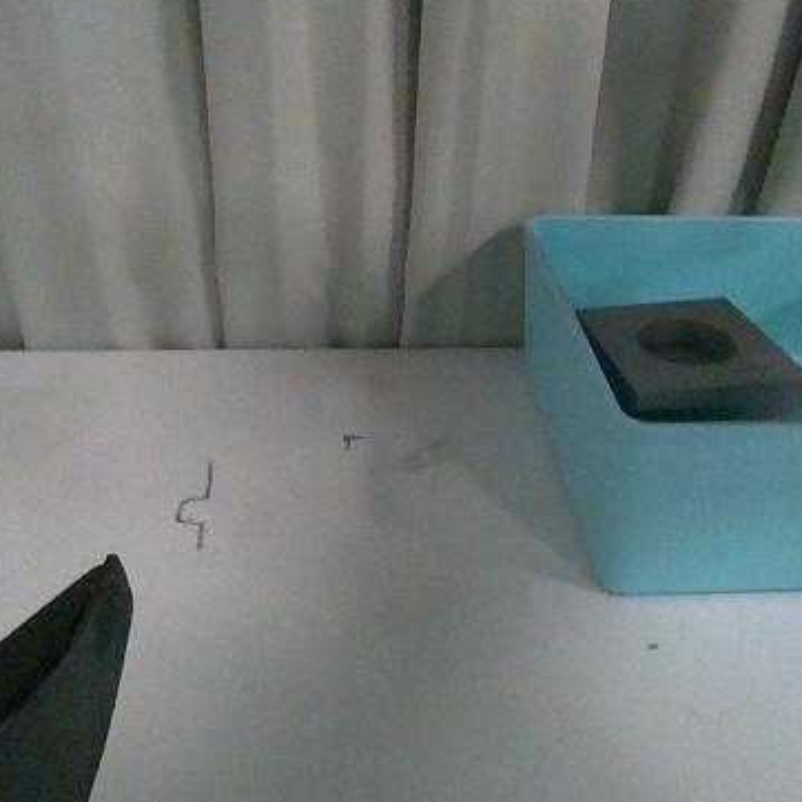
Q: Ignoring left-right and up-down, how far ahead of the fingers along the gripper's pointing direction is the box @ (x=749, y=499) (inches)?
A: Around 9.0 in forward.
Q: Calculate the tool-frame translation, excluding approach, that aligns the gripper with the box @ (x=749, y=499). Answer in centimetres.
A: Go 14.6 cm to the right and 16.3 cm down.
